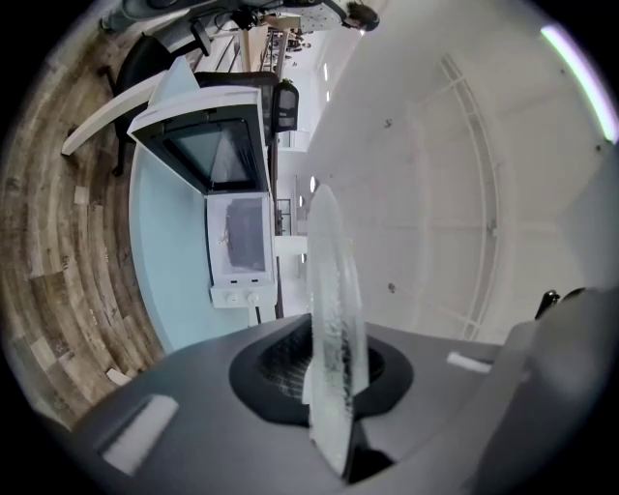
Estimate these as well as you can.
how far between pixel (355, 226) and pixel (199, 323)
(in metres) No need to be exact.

~4.26 metres

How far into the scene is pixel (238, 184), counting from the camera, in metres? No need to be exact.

~0.42 metres

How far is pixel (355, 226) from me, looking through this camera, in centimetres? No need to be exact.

~421 centimetres

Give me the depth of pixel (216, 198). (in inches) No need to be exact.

~18 inches

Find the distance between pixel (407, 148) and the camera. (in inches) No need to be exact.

~90 inches

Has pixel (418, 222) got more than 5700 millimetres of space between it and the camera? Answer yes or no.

no

